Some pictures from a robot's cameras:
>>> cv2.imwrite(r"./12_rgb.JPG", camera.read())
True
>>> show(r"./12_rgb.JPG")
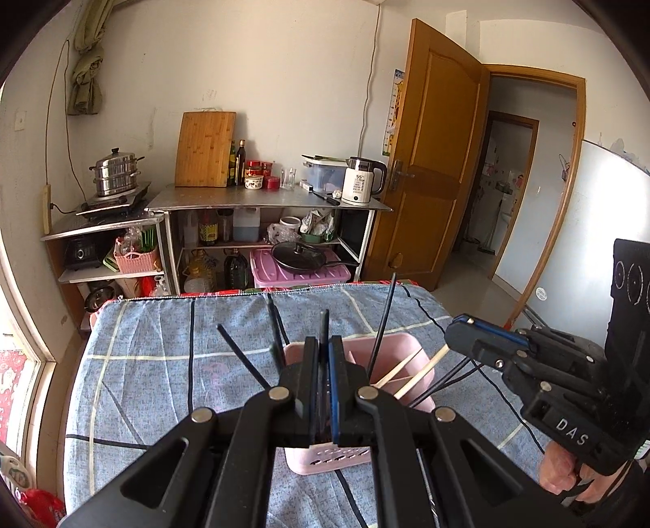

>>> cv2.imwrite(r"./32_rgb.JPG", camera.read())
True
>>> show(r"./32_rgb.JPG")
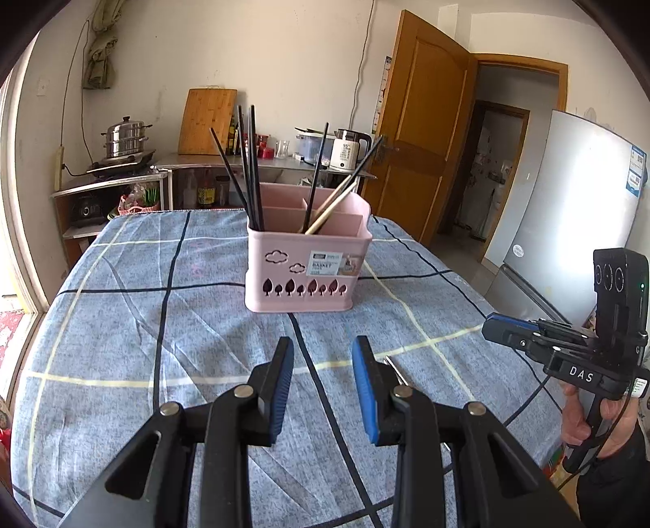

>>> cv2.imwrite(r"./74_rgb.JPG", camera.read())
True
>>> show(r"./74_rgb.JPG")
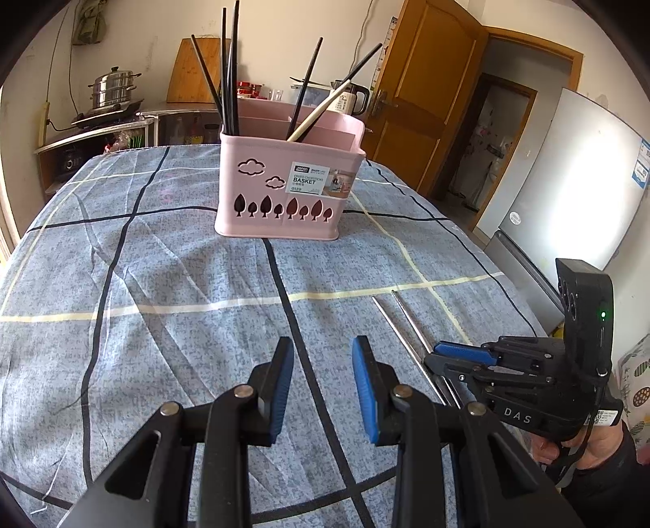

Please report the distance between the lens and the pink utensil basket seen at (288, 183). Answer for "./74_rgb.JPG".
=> About 0.23 m.
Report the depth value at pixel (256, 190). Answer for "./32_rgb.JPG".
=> About 0.23 m.
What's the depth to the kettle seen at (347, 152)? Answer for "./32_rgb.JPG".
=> About 1.21 m.
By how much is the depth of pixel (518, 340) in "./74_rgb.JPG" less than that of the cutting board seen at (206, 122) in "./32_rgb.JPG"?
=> 0.99 m.
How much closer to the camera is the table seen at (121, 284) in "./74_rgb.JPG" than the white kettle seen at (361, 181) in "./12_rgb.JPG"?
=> 0.97 m.
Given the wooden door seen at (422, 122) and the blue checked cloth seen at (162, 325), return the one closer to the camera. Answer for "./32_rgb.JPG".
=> The blue checked cloth.
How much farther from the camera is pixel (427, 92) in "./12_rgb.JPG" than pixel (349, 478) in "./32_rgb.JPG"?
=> 0.88 m.
